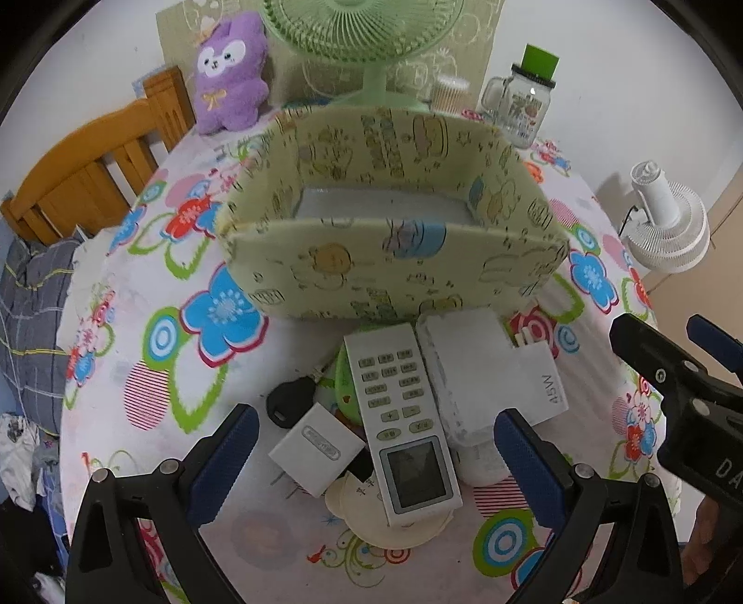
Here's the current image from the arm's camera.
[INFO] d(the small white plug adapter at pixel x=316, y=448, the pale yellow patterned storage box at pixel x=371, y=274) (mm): 102
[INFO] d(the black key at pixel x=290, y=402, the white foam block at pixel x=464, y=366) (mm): 114
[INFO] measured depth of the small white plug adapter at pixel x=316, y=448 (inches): 6
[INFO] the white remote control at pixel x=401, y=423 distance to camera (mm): 154
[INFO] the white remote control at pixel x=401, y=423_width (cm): 4
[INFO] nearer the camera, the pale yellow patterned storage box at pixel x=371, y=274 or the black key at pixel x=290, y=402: pale yellow patterned storage box
